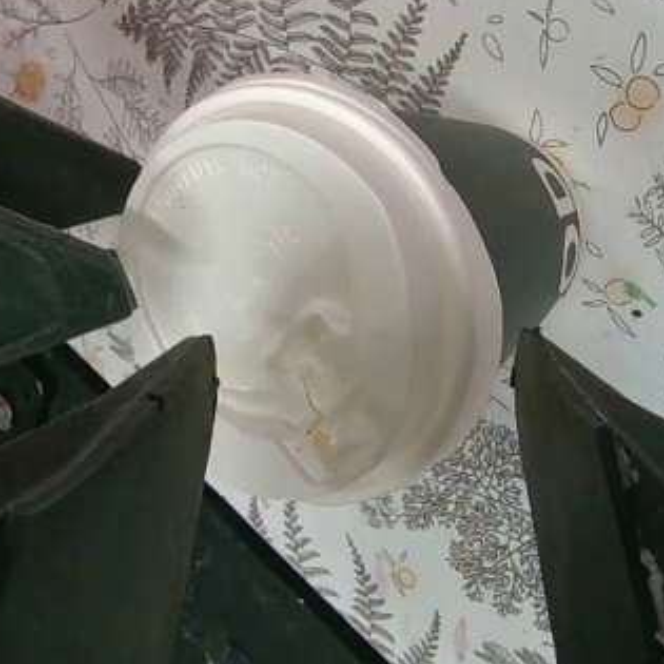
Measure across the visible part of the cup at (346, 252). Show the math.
True size: about 8.4 cm
Edges: (279, 495), (387, 107)
Size in pixels = sqrt((387 - 279)^2 + (495 - 107)^2) = 403 px
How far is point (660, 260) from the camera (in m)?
0.239
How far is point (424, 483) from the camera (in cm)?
29.7
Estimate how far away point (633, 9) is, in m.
0.232
